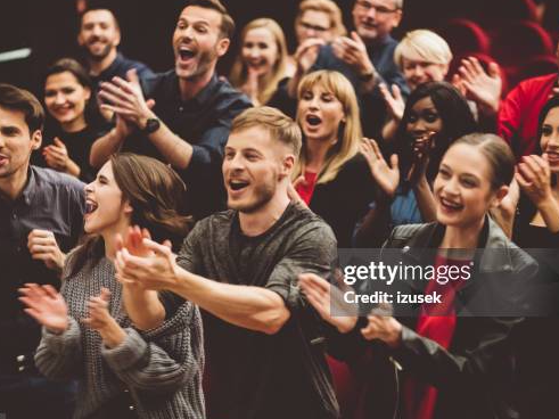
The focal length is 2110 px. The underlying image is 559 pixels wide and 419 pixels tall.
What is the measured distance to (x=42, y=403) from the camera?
6232 mm

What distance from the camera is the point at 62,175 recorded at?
6.45m

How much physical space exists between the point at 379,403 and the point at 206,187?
1302 mm

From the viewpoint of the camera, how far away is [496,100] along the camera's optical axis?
6.53 meters

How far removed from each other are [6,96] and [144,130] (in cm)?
43

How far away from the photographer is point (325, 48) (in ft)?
24.5

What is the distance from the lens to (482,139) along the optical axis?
5.40m

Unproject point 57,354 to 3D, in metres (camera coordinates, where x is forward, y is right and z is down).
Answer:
(5.29, -0.56, 0.36)

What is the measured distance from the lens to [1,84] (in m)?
6.41

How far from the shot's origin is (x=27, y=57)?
25.4 feet

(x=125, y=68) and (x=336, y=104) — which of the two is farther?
(x=125, y=68)

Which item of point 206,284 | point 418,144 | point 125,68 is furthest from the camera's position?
point 125,68

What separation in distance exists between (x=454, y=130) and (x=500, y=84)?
759 mm

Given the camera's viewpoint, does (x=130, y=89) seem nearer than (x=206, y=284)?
No

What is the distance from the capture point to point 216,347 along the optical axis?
5.71 meters

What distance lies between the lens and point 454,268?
535 cm

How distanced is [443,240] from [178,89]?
5.88 feet

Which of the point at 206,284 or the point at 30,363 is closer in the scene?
the point at 206,284

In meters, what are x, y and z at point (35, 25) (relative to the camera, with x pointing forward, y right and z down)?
(7.96, -0.92, -0.69)

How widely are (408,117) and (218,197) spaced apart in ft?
2.56

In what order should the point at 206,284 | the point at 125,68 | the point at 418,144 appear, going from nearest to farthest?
1. the point at 206,284
2. the point at 418,144
3. the point at 125,68

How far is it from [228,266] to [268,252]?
0.14 metres

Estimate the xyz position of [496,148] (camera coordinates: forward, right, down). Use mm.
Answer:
(5351, 551, -154)
